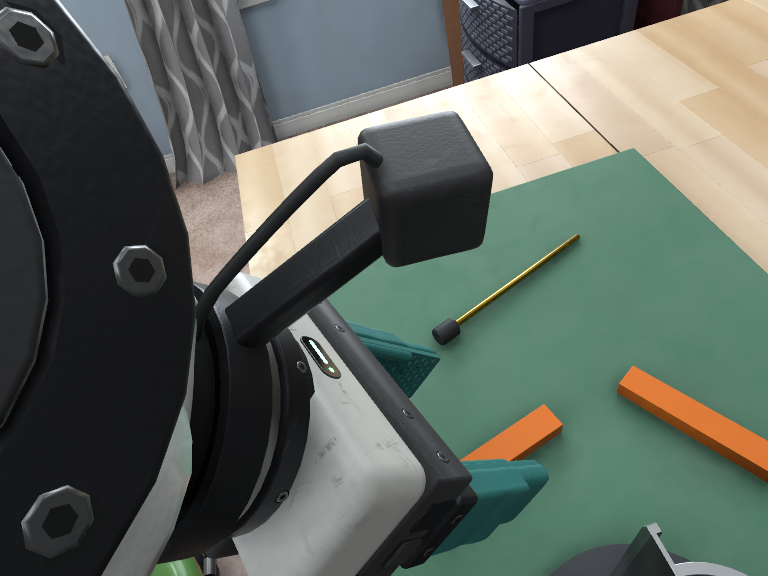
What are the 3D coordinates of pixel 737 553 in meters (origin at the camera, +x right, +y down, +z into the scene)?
(0.180, 0.135, 0.267)

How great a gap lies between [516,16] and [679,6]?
453 millimetres

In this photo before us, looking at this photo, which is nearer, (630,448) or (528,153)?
(630,448)

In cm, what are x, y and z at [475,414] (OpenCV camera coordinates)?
(5.9, 8.2, 34.0)

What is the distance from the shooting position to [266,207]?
1.744 feet

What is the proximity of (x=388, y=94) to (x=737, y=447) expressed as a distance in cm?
218.2

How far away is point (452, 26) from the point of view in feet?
6.857

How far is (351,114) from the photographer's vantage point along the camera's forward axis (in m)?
2.282

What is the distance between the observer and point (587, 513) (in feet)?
0.955

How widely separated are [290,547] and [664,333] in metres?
0.310

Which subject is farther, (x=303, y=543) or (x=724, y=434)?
(x=724, y=434)

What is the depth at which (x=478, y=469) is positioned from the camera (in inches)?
7.27

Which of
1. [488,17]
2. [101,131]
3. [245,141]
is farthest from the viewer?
[245,141]

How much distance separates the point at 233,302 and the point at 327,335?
0.058 m

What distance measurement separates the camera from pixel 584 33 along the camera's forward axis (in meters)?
1.537

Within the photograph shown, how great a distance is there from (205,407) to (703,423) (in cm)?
29.3

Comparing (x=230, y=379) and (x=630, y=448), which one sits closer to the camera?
(x=230, y=379)

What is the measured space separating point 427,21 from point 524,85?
5.638ft

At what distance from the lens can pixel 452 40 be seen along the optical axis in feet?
6.967

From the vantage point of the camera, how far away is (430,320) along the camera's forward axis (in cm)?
39.4

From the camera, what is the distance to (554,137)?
0.520 meters

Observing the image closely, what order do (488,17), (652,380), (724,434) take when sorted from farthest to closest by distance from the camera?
(488,17), (652,380), (724,434)

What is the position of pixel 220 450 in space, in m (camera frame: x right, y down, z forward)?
(-0.034, 0.034, 0.110)
